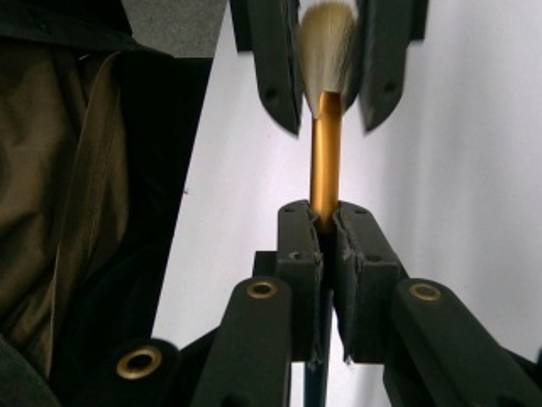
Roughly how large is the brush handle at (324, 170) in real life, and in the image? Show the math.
Actual span ≈ 3.6 cm
Edges: (321, 231), (329, 92)
Apparent span = sqrt((329 - 321)^2 + (231 - 92)^2) = 139 px
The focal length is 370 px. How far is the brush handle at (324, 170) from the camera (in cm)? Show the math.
Depth = focal length * actual span / apparent span = 370 * 3.6 / 139 = 9.6 cm
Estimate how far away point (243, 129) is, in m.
0.221
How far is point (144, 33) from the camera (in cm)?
101.7
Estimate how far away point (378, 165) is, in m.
0.204
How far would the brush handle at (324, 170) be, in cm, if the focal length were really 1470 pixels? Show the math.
Depth = focal length * actual span / apparent span = 1470 * 3.6 / 139 = 38.1 cm
